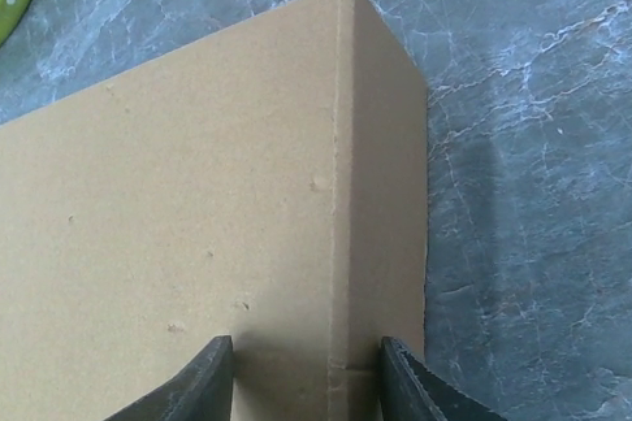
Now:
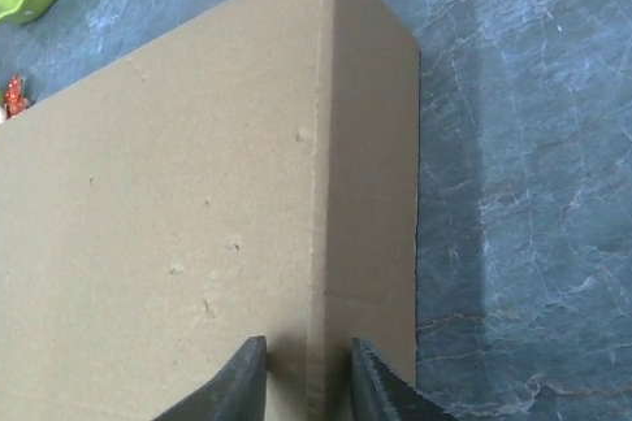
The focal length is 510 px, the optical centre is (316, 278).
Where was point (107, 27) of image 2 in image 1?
[61, 79]
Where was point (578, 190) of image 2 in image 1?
[588, 307]
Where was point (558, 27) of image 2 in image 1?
[559, 130]
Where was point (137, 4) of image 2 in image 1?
[94, 57]
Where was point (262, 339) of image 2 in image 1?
moved
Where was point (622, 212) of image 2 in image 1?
out of view
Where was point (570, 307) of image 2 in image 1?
out of view
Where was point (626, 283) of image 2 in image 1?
out of view
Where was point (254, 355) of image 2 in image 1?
on the gripper
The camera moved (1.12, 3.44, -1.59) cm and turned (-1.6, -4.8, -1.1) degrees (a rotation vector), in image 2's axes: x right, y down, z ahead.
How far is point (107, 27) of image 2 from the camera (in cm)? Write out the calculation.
Same point in image 1: (61, 79)
Lens distortion: small
With the camera's turn undone = (61, 79) rotated by (1.6, 4.8, 1.1) degrees = (114, 66)
Parallax in y = 66 - 27 = 39 px
Pixels from centre = 66 - 278 = -212 px
Depth = (focal length * move down - pixels from centre * move ahead) / parallax = (510 * 3.44 - (-212) * (-1.59)) / 39 = (1754.4 - 337.08) / 39 = 1417.32 / 39 = 36.3 cm
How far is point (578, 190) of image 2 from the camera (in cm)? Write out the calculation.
Same point in image 1: (588, 307)
Lens distortion: small
With the camera's turn undone = (588, 307) rotated by (1.6, 4.8, 1.1) degrees = (645, 300)
Parallax in y = 300 - 190 = 110 px
Pixels from centre = 300 - 278 = 22 px
Depth = (focal length * move down - pixels from centre * move ahead) / parallax = (510 * 3.44 - 22 * (-1.59)) / 110 = (1754.4 - (-34.98)) / 110 = 1789.38 / 110 = 16.3 cm
